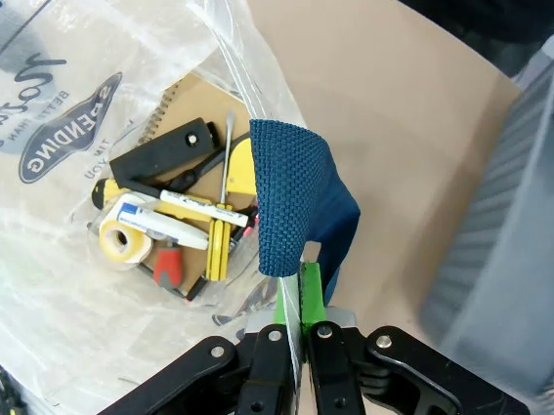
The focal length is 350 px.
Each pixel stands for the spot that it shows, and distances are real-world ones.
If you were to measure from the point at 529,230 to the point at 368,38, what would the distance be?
297 millimetres

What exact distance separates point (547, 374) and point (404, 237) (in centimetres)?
30.9

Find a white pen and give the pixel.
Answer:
(200,209)

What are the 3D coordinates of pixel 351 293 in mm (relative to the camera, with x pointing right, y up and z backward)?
(81, -93, -371)

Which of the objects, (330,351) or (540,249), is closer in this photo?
(330,351)

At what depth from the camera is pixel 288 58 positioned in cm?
36.5

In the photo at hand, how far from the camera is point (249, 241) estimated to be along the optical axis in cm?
36.1

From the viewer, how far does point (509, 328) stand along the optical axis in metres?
0.351

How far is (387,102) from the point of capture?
14.24 inches

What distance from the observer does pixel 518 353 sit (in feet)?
1.145

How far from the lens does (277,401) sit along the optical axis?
0.250 ft

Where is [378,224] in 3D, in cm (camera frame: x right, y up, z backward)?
(10.8, -1.8, -36.7)

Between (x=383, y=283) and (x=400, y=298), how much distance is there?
2.7 cm

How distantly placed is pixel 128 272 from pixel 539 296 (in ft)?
1.647

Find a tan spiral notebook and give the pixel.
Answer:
(191,103)

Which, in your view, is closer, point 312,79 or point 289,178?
point 289,178

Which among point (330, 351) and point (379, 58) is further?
point (379, 58)

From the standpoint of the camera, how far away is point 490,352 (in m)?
0.353

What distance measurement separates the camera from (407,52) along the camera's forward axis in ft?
1.174
